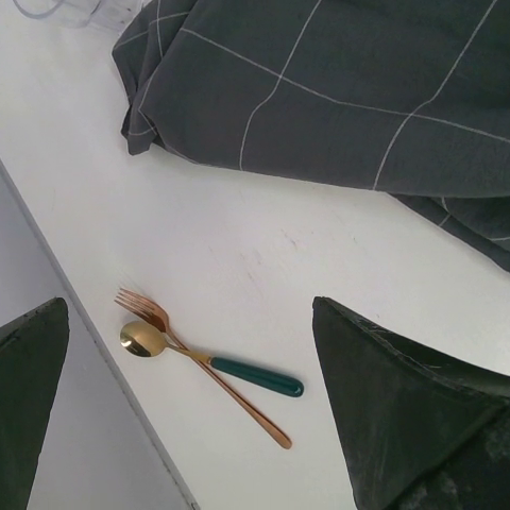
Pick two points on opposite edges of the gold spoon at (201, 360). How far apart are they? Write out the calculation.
Physical size ~ 17.5 cm
Edge pixels: (122, 331), (297, 397)
Size in the image = sqrt((297 - 122)**2 + (397 - 331)**2) = 187 px
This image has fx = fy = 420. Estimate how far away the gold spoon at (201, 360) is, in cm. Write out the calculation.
Depth = focal length * physical size / size in the image = 420 * 17.5 / 187 = 39.3 cm
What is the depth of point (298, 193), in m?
0.32
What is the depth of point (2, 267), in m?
0.50
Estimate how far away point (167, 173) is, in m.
0.39
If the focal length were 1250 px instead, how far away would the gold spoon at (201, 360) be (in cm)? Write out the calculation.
Depth = focal length * physical size / size in the image = 1250 * 17.5 / 187 = 117.0 cm
